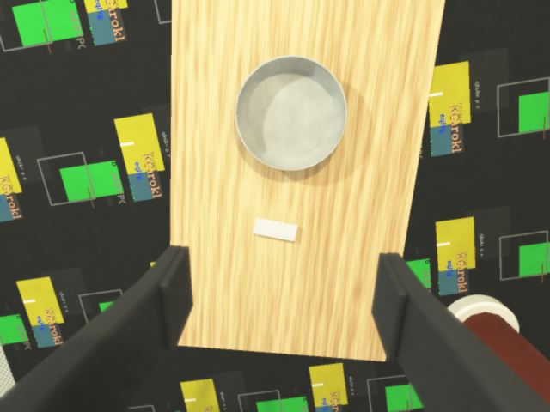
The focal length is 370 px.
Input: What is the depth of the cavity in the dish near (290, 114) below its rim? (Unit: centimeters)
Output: 2.2 centimeters
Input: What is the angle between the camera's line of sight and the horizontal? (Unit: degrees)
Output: 76 deg
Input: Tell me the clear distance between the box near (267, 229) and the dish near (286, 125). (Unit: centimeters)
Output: 6.7 centimeters
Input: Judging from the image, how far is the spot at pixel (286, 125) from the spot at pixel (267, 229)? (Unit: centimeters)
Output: 12.2 centimeters
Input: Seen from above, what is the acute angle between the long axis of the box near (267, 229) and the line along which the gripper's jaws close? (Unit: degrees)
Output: 10 deg
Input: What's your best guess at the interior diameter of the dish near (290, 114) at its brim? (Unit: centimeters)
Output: 11.5 centimeters
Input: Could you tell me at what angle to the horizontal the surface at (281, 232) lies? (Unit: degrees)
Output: 0 deg
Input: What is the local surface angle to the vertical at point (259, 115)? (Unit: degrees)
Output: 90 deg
